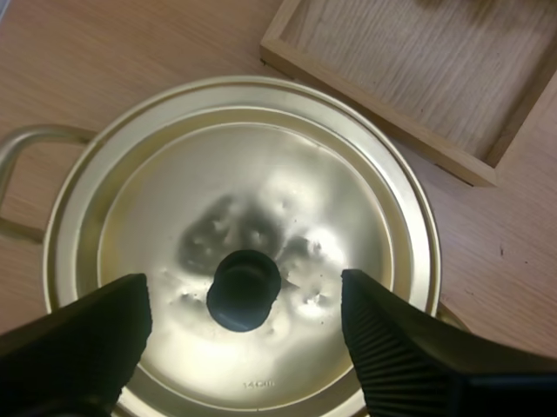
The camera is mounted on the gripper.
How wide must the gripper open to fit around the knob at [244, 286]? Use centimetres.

about 2.4 centimetres

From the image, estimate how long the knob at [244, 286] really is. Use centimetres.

about 3.4 centimetres

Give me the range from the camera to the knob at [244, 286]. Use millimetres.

about 120 millimetres

